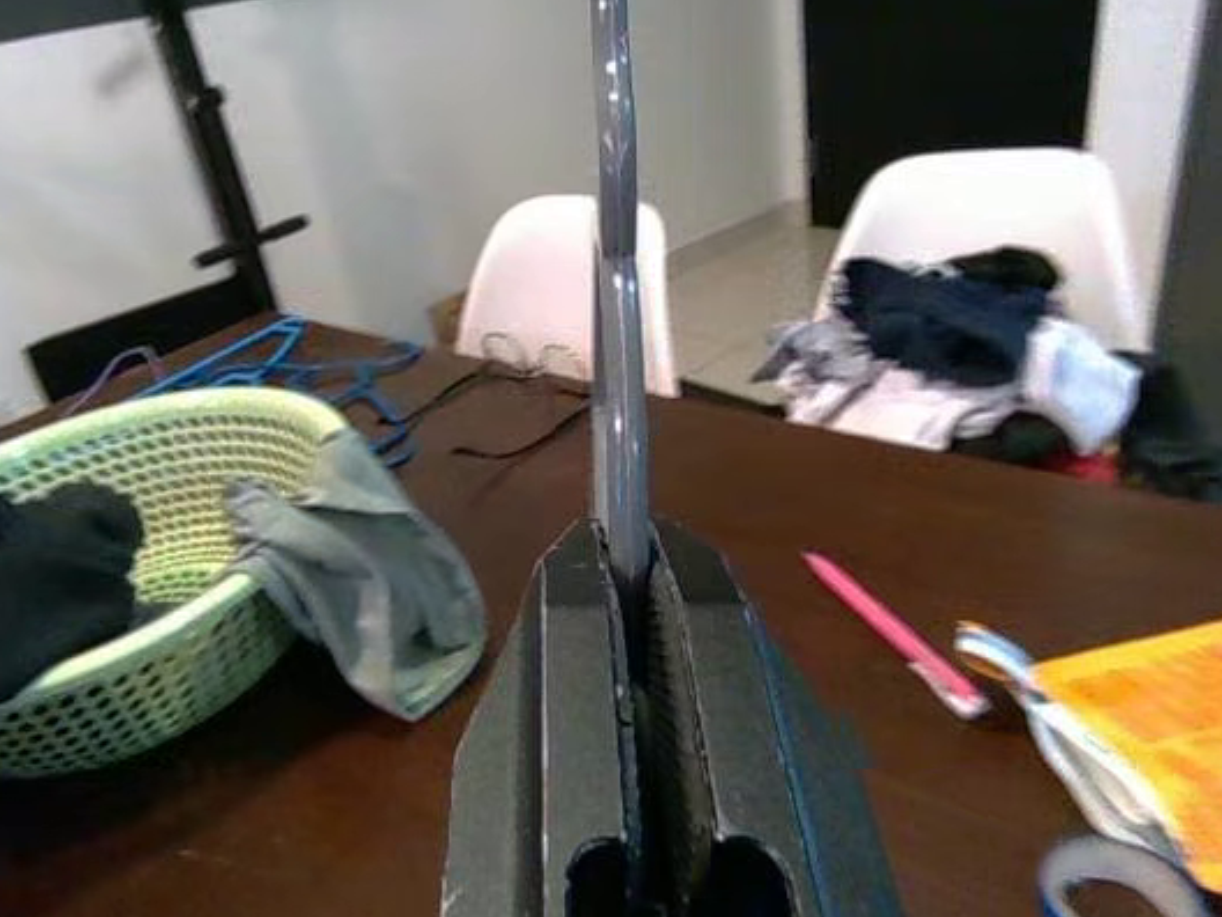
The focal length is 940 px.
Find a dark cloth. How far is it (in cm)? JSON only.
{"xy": [952, 329], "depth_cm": 88.1}
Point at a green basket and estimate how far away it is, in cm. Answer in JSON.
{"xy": [135, 691], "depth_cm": 43.4}
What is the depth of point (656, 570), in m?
0.097
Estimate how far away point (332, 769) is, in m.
0.440
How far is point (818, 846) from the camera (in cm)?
6.5
